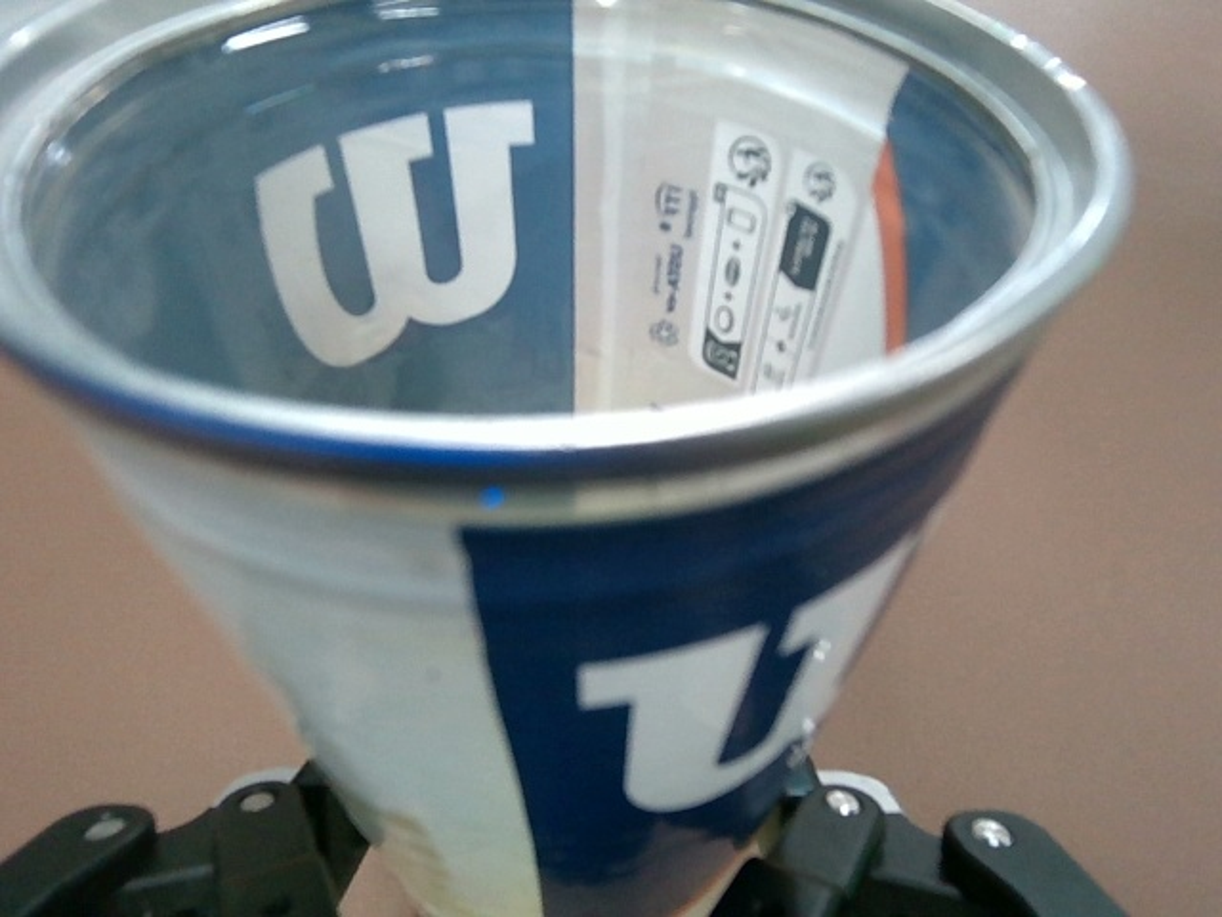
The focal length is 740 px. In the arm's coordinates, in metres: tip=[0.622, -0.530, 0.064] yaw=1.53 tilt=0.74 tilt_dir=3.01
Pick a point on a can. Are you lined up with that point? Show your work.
Can: at (541, 358)
Where the gripper would land, going straight down: (566, 811)
Gap right in the image ≈ -0.009 m
Gap up in the image ≈ 0.071 m
Image right, in the arm's axes = (cos(yaw), sin(yaw)) = (cos(1.53), sin(1.53)) = (0.041, 0.999)
Image up, in the arm's axes = (-sin(yaw), cos(yaw)) = (-0.999, 0.041)
Move = gap right · image right + gap up · image up = -0.009 · (0.041, 0.999) + 0.071 · (-0.999, 0.041) = (-0.071, -0.006) m
Goal = tip + move = (0.622, -0.530) + (-0.071, -0.006) = (0.551, -0.536) m
Length of the move = √((-0.071)² + (-0.006)²) = 0.071 m
Lined up (within 0.02 m)? 0.071 ≥ 0.02, so no
